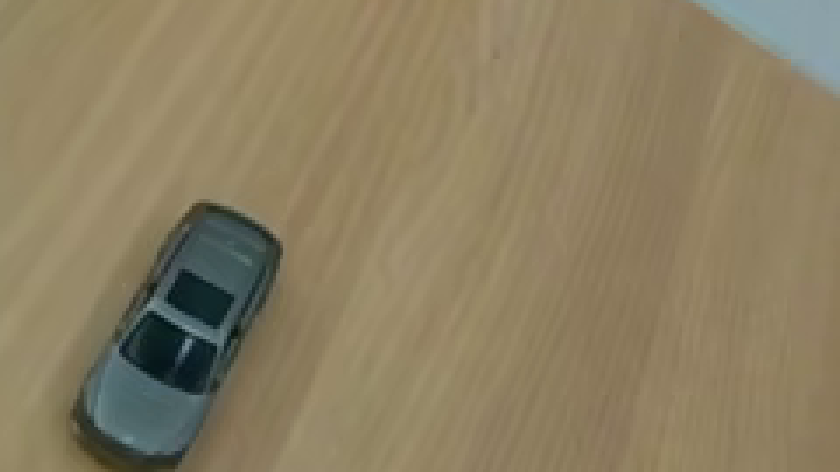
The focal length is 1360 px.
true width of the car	1.0 inches.
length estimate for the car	2.6 inches.
